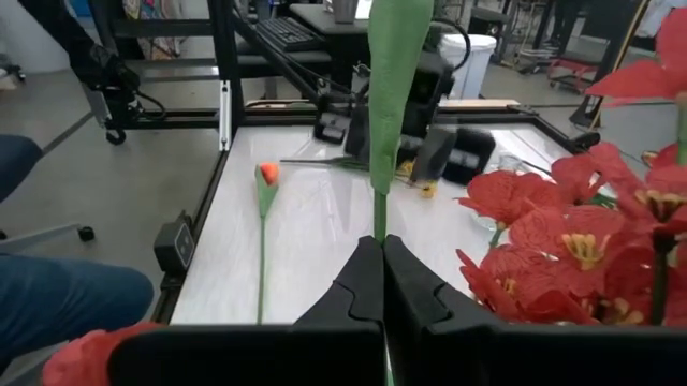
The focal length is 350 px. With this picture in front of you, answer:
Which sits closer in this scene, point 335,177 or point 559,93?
point 335,177

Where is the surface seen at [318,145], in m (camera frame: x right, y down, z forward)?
(-0.060, -0.104, 0.733)

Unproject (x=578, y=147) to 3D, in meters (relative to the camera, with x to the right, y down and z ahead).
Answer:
(0.505, -0.102, 0.748)

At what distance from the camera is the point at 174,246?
1.314 feet

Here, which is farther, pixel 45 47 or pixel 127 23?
pixel 45 47

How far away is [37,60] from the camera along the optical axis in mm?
3386

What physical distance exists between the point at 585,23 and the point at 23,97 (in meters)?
6.002

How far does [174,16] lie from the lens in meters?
2.846

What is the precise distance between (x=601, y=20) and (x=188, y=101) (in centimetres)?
444.3

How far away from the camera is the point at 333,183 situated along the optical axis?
24.14 inches

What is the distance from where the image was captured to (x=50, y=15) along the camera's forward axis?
60.2cm

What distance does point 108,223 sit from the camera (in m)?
1.780

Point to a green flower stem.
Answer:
[392, 64]

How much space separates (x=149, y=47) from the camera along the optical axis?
137.65 inches

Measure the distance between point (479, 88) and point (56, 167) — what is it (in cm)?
355.3

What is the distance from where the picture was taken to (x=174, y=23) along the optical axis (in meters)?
2.800

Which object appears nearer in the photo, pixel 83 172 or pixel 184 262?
pixel 184 262

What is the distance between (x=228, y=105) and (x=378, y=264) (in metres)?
0.720
